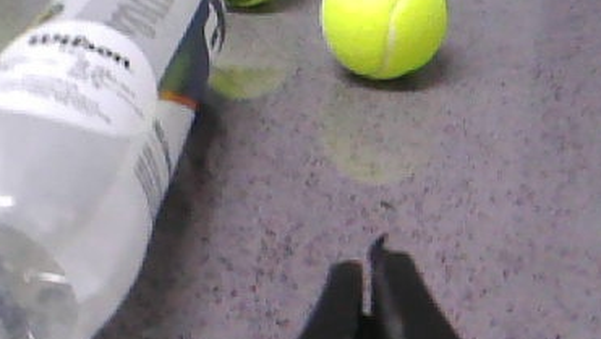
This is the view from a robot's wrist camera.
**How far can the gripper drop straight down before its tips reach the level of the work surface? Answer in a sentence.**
To bring its tips level with the work surface, the hand must descend 103 mm.

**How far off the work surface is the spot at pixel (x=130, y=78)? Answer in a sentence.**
Relative to the work surface, the height of the spot at pixel (x=130, y=78) is 64 mm.

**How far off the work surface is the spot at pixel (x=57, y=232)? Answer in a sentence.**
The spot at pixel (x=57, y=232) is 54 mm above the work surface.

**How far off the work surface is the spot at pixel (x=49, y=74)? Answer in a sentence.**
Relative to the work surface, the height of the spot at pixel (x=49, y=74) is 73 mm.

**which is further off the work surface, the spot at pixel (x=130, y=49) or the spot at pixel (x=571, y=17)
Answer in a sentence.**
Of the spot at pixel (x=130, y=49) and the spot at pixel (x=571, y=17), the spot at pixel (x=130, y=49) is higher.

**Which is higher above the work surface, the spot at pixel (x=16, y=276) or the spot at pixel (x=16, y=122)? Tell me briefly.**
The one that's higher is the spot at pixel (x=16, y=122).

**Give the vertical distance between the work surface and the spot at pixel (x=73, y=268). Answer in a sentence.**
The spot at pixel (x=73, y=268) is 44 mm above the work surface.

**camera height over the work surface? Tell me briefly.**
The lens's height over the work surface is 183 mm.

